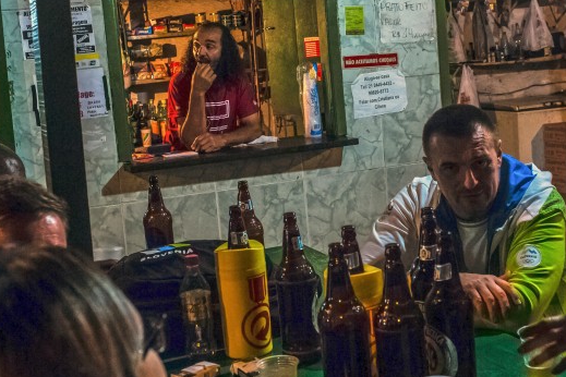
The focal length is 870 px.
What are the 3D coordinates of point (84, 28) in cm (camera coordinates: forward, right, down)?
(506, -115, -93)

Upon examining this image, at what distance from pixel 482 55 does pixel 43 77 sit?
6.27 metres

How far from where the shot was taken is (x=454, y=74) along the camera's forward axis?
8188 millimetres

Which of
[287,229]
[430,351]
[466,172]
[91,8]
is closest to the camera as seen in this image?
[430,351]

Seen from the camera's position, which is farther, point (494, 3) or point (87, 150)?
point (494, 3)

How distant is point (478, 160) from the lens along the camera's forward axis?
9.83 ft

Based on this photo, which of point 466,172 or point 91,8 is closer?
point 466,172

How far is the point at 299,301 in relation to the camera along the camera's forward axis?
8.29 feet

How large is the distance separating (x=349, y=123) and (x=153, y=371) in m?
4.43

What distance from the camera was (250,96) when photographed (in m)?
5.98

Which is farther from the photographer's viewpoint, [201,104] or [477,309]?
[201,104]

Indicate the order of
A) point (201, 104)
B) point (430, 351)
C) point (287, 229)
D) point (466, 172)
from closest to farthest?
1. point (430, 351)
2. point (287, 229)
3. point (466, 172)
4. point (201, 104)

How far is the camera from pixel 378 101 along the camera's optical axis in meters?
5.59

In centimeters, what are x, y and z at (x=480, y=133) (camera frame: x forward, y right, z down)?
(302, 70, -19)

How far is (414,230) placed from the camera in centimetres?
335

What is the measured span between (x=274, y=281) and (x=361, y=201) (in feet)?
9.89

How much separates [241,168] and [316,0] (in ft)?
3.93

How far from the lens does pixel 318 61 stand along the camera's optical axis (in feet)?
18.6

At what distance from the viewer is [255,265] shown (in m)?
2.47

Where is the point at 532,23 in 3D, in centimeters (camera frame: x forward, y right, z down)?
(852, 252, -166)

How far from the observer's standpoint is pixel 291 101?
6.91m

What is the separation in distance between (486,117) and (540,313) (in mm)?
783

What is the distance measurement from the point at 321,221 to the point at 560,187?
2.79m
